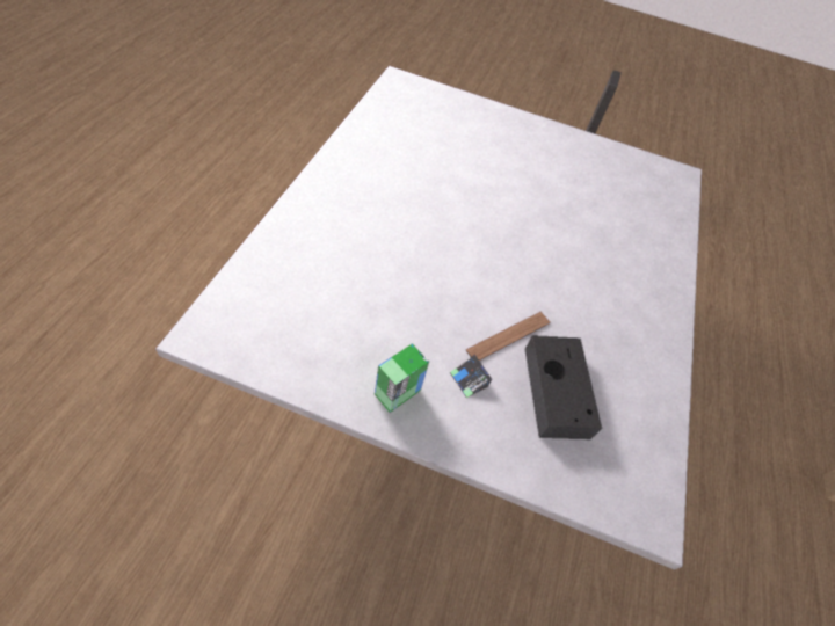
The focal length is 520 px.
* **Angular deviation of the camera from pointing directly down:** 36°
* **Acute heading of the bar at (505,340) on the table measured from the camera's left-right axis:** 33°
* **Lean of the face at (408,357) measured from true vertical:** 90°
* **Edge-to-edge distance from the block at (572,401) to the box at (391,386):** 22 centimeters
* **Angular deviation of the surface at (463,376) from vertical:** 57°
